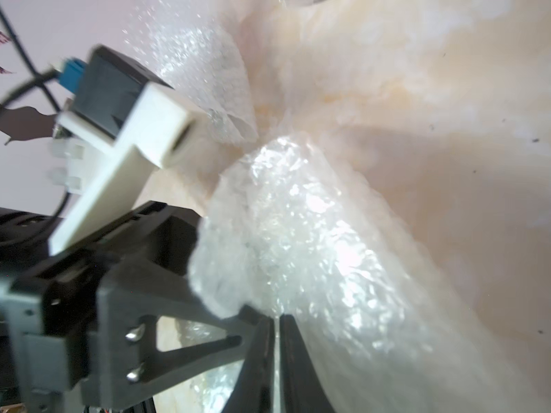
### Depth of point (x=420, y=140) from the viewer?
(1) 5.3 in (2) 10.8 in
(1)

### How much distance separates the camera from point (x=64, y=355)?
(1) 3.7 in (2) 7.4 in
(1)

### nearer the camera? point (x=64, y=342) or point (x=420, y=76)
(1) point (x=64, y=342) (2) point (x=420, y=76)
(1)

